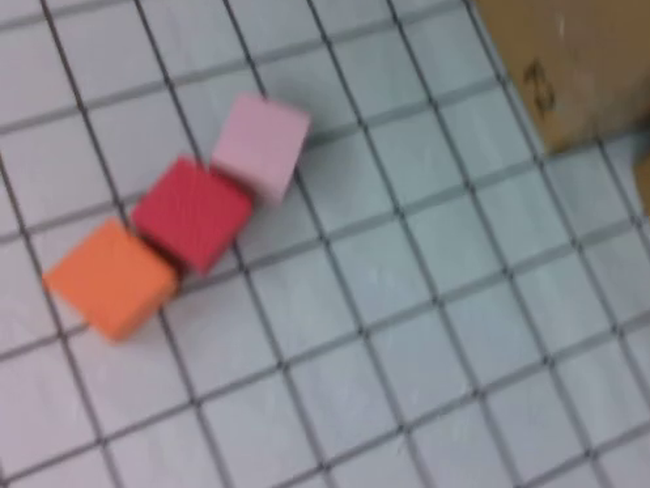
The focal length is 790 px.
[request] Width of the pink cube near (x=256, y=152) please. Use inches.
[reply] 1.3
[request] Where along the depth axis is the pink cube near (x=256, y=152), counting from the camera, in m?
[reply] 0.338
